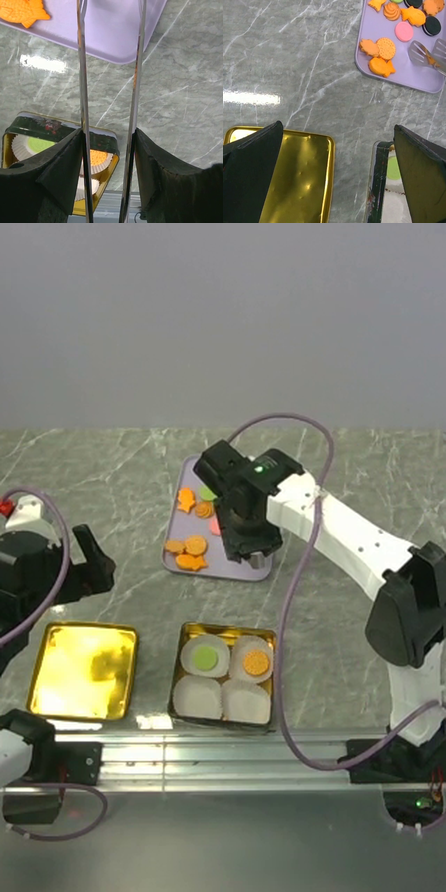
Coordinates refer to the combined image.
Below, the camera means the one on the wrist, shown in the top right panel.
What is the remaining forward travel for the fingers to reach the purple tray at [405, 75]?
24.2 cm.

you're the gripper. is the cookies at [404, 31] less than 17 cm from your fingertips? Answer yes or no.
No.

Figure out whether the purple tray at [405, 75] lies left or right of the hand.
Right.

